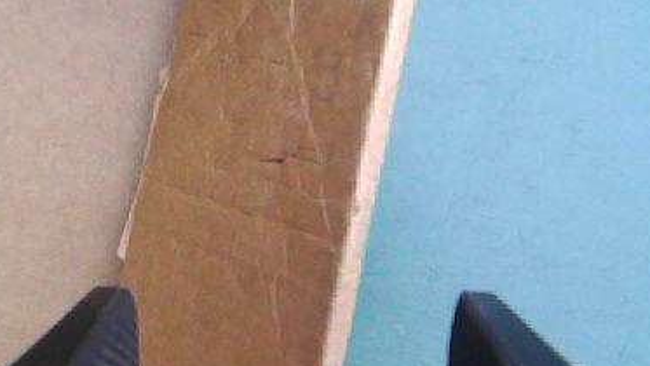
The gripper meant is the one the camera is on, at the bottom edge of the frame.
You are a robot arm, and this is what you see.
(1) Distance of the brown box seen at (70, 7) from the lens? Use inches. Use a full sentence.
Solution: Relative to the camera, the brown box seen at (70, 7) sits at a depth of 10.2 inches.
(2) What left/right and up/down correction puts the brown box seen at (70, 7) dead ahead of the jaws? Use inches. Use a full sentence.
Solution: To point right at the brown box seen at (70, 7), I need to shift 2.6 inches to the left and 0.6 inches up.
